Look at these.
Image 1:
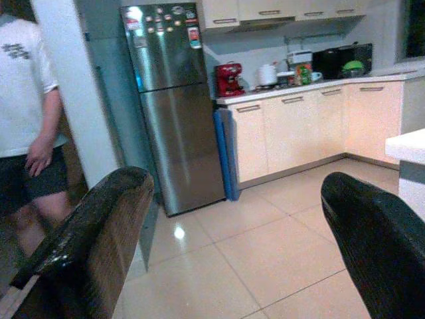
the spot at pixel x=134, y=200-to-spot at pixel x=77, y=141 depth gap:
37.7 inches
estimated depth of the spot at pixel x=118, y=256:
2.9 inches
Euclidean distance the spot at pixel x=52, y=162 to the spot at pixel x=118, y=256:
46.2 inches
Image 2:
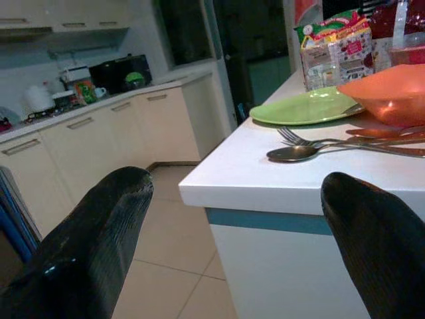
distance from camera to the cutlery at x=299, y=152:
14.3 inches
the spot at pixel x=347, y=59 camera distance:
22.4 inches
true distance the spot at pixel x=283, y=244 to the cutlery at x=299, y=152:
4.8 inches
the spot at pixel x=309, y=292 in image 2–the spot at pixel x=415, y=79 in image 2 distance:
14.0 inches
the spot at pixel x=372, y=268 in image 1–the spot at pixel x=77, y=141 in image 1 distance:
44.3 inches
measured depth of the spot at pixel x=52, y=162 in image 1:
42.2 inches
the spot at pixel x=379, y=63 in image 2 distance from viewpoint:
21.9 inches
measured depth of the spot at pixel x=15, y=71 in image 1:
38.5 inches
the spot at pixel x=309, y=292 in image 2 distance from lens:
14.4 inches
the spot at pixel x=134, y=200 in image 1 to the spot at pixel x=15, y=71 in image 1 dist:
46.6 inches
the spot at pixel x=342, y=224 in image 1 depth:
3.5 inches
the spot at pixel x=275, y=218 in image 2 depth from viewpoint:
13.1 inches
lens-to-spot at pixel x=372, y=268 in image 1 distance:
2.9 inches
